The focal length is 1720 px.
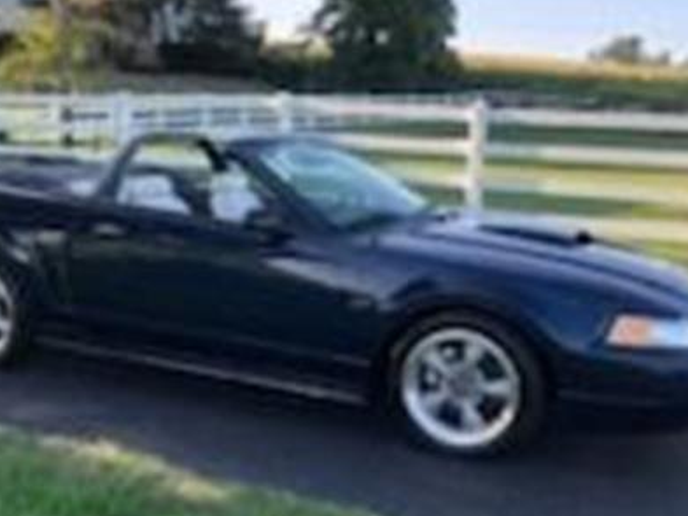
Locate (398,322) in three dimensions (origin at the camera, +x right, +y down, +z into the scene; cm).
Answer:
(24, 29, 762)

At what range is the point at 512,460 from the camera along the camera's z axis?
7.44 m

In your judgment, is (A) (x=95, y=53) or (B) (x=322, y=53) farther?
(B) (x=322, y=53)

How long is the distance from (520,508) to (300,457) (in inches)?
41.9

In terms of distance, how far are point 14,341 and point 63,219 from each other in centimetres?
69

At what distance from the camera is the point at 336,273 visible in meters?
7.74

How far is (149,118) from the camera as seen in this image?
86.6ft

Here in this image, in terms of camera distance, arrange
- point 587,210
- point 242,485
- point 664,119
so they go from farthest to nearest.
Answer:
point 587,210
point 664,119
point 242,485

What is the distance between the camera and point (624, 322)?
730cm

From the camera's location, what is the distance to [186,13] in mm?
73769

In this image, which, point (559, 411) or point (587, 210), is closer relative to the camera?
point (559, 411)

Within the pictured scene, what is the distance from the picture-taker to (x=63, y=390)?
327 inches

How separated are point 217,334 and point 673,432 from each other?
7.00 ft

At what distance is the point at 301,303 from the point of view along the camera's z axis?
308 inches

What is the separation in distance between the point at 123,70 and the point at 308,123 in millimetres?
43089

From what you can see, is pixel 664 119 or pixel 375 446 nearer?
pixel 375 446

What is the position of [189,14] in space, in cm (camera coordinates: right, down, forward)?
(-659, -1041, 7352)

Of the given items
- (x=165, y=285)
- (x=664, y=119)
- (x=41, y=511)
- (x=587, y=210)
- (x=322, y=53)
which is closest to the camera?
(x=41, y=511)

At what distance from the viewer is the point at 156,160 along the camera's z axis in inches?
338

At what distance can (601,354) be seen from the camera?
726cm

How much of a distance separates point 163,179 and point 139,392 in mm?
1055

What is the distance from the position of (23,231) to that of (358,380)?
1993 millimetres

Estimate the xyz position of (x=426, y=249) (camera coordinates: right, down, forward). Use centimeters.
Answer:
(37, -4, 773)
